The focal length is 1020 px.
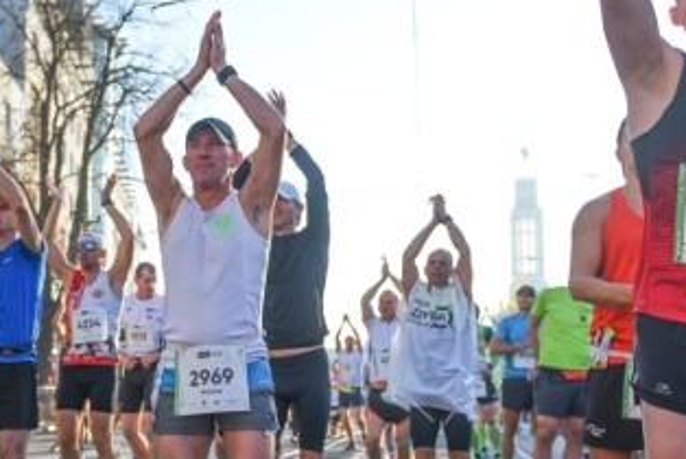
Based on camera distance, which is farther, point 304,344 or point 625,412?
point 304,344

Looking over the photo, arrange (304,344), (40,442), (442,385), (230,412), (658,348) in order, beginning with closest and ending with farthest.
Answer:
(658,348) < (230,412) < (304,344) < (442,385) < (40,442)

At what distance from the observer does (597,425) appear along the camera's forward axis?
4.48 meters

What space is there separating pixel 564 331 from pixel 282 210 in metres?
3.85

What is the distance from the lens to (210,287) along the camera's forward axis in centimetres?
415

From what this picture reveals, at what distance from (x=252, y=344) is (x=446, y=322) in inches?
156

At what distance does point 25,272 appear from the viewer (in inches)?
236

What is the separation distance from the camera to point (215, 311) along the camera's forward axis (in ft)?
13.5

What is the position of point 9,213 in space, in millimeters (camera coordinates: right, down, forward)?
(-2052, -107, 6135)

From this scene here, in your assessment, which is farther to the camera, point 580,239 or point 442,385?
point 442,385

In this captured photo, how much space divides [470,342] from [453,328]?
8.3 inches

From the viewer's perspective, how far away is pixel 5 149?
35769mm

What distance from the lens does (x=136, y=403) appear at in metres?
9.22

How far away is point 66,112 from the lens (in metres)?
32.3

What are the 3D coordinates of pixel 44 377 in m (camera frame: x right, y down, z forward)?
(-8.25, 4.07, 27.38)

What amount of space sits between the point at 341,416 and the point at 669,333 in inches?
758

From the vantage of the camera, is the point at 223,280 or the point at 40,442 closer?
the point at 223,280

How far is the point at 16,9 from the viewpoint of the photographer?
144 ft

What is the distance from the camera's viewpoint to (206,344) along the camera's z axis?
4.10 metres

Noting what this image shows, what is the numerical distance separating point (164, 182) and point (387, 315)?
31.2 feet

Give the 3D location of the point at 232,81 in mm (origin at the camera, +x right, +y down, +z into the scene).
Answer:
(-460, -608, 4252)

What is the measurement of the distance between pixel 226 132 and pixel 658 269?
6.56ft

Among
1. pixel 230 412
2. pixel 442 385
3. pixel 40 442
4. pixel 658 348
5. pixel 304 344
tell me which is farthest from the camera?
pixel 40 442
